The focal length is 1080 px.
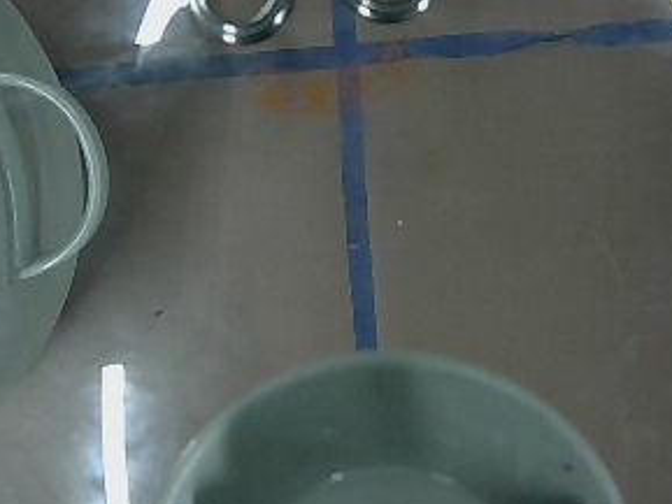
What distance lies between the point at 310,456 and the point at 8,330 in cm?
26.2

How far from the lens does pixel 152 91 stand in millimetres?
469

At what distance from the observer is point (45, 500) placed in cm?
51.6

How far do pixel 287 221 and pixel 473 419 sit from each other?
338 millimetres

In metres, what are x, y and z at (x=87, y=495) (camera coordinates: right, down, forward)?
(-0.117, 0.115, 0.515)

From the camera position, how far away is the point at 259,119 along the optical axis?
0.472 metres

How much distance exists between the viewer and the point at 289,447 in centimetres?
14.9

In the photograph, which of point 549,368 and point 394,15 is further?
point 549,368

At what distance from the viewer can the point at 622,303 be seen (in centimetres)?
49.1

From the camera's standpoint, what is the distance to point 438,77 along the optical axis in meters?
0.468

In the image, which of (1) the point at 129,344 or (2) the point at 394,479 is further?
(1) the point at 129,344

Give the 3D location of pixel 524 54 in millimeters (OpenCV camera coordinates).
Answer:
(81, -85, 465)

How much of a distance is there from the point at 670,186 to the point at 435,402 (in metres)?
0.357

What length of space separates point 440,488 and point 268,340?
0.360 m

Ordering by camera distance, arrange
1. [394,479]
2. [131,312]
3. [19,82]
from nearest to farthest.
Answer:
[394,479] < [19,82] < [131,312]

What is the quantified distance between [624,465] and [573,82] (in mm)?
179

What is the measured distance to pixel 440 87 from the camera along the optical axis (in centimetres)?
46.9

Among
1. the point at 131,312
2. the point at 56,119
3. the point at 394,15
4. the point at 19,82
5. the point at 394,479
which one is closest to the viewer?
the point at 394,479

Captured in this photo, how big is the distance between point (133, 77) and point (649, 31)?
22.4cm

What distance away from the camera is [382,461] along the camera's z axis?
14.5 centimetres

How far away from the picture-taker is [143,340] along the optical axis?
497mm

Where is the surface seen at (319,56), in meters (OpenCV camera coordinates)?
(-0.007, -0.085, 0.466)
